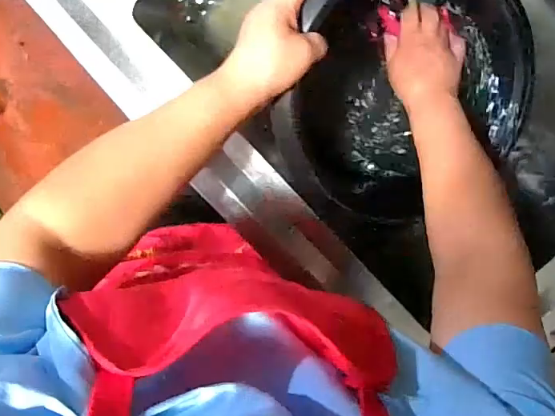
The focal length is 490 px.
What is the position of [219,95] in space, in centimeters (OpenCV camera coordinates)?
(-4.4, -8.3, 35.8)

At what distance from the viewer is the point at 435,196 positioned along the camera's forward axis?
427mm

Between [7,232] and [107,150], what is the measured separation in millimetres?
87

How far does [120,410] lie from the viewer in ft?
0.622

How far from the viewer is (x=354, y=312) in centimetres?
30.4

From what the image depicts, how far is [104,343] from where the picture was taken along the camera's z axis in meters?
0.225

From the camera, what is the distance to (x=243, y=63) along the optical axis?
1.205ft

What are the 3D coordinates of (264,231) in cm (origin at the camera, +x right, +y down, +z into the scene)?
(-1.3, 2.3, 49.6)

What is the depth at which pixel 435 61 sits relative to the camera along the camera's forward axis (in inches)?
19.46

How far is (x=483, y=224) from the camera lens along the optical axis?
1.201 feet

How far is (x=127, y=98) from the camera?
1.582 feet

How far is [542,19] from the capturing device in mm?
514

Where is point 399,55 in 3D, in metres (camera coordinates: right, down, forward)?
(0.134, -0.168, 0.514)
